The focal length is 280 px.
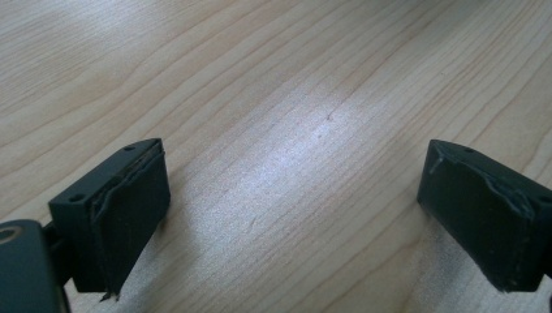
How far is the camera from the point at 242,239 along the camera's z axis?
95 mm

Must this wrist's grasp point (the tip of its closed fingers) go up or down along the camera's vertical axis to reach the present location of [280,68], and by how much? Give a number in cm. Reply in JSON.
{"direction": "up", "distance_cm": 4.0}

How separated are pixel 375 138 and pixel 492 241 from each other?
5.5 centimetres

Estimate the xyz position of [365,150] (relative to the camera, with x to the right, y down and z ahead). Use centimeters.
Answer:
(3.4, -0.2, 10.8)

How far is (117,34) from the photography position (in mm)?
129

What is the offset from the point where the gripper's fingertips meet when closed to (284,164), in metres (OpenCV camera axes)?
(-0.007, 0.001, -0.006)

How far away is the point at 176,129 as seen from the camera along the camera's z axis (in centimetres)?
11.0

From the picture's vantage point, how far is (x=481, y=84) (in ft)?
0.400

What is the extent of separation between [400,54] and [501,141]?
0.055 metres

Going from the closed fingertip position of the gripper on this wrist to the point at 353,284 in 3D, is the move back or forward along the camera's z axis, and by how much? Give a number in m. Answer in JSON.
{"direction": "back", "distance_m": 0.022}

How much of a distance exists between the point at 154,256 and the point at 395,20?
0.146 m

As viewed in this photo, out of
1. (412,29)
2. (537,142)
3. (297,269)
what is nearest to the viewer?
(297,269)

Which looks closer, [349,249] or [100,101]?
[349,249]

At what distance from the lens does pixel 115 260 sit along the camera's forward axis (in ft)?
0.205

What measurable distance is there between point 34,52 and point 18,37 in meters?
0.013

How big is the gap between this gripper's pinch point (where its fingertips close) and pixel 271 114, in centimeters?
2.2

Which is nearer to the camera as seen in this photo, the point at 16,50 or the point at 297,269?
the point at 297,269

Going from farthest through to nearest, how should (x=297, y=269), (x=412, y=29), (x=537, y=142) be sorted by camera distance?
(x=412, y=29) > (x=537, y=142) > (x=297, y=269)

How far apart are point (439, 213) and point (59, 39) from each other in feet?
0.550

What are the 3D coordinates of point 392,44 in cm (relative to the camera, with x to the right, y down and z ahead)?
(5.4, -5.2, 13.0)

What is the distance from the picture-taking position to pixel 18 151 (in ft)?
0.345

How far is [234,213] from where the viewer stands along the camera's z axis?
9.8cm

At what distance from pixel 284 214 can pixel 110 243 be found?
0.054 meters

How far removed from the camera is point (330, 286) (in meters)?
0.089

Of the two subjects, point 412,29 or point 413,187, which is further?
point 412,29

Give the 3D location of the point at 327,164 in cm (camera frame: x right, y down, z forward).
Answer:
(1.9, 0.3, 10.6)

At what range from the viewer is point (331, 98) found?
4.62 inches
